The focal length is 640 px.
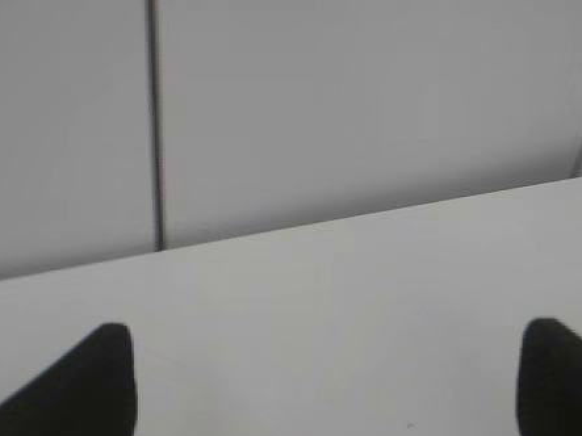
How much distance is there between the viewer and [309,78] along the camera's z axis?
464 millimetres

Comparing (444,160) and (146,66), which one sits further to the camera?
(444,160)

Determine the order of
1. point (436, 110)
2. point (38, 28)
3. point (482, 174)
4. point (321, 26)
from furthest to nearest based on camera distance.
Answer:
point (482, 174), point (436, 110), point (321, 26), point (38, 28)

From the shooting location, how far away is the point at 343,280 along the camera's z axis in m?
0.48

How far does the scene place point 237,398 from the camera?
0.40 metres

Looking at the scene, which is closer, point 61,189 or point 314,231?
point 61,189

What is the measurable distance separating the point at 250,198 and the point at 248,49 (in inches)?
5.14

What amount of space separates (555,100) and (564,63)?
0.04 m

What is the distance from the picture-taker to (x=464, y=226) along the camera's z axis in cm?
52.1

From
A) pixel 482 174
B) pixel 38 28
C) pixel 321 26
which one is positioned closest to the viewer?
pixel 38 28

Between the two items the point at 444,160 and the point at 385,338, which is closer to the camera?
the point at 385,338

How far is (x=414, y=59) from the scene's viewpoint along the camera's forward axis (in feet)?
1.57

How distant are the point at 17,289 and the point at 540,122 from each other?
1.473 ft

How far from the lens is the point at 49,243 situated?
0.49 m

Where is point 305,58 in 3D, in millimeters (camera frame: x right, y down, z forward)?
(10, -113, 453)

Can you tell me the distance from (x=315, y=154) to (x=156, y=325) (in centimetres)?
17.8

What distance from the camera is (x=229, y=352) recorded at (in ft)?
1.38

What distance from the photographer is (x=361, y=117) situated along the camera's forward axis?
501 millimetres

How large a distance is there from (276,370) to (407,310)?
0.10 m

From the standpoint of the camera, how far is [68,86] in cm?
41.8

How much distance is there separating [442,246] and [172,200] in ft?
0.69

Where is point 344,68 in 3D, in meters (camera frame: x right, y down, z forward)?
(0.040, -0.109, 0.467)

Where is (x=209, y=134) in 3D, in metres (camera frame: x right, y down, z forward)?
(-0.059, -0.061, 0.471)
